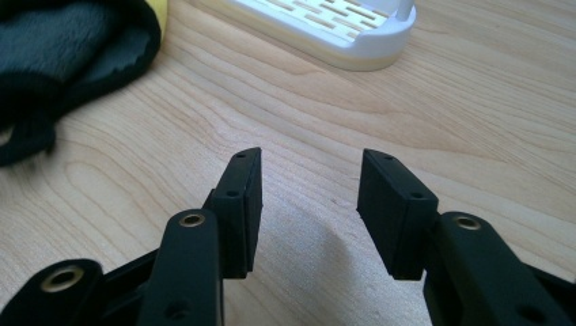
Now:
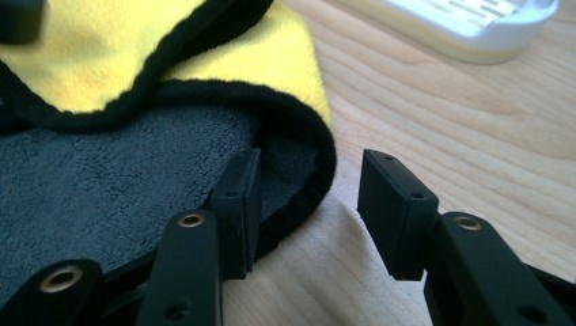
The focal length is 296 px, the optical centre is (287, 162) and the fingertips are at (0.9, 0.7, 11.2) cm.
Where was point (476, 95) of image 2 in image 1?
[355, 98]
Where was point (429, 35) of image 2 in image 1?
[316, 49]
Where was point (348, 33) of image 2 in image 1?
[245, 50]
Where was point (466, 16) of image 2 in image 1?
[346, 31]
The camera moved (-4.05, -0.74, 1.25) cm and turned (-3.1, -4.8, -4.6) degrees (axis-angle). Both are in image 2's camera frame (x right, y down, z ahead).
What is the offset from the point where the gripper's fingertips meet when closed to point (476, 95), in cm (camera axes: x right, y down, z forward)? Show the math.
In image 1: (355, 98)
Lens distortion: small
Corrected for the turn = (355, 98) rotated by (3.1, 4.8, 4.6) degrees = (389, 86)
Disparity in x = 389 - 476 = -87 px
Pixels from centre = 389 - 287 = 102 px
Depth = (focal length * move right - pixels from centre * move ahead) / disparity = (296 * (-4.05) - 102 * 1.25) / (-87) = (-1198.8 - 127.5) / (-87) = -1326.3 / (-87) = 15.2 cm
Right of the camera = (x - centre x) * depth / focal length = (476 - 287) * 15.2 / 296 = 9.7 cm
Down from the camera = (y - centre y) * depth / focal length = (95 - 162) * 15.2 / 296 = -3.4 cm
Offset = (right, down, depth) - fingertips = (9.7, -3.4, 15.2) - (0.9, 0.7, 11.2) = (8.8, -4.1, 4.0) cm
Between the fingers? no
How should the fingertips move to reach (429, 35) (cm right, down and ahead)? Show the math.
In image 1: (316, 49)
Lens distortion: small
Corrected for the turn = (316, 49) rotated by (3.1, 4.8, 4.6) degrees = (352, 32)
Disparity in x = 352 - 429 = -77 px
Pixels from centre = 352 - 287 = 65 px
Depth = (focal length * move right - pixels from centre * move ahead) / disparity = (296 * (-4.05) - 65 * 1.25) / (-77) = (-1198.8 - 81.25) / (-77) = -1280.05 / (-77) = 16.6 cm
Right of the camera ≈ 8.1 cm
Down from the camera ≈ -7.2 cm
Offset = (right, down, depth) - fingertips = (8.1, -7.2, 16.6) - (0.9, 0.7, 11.2) = (7.2, -7.9, 5.4) cm
Between the fingers? no
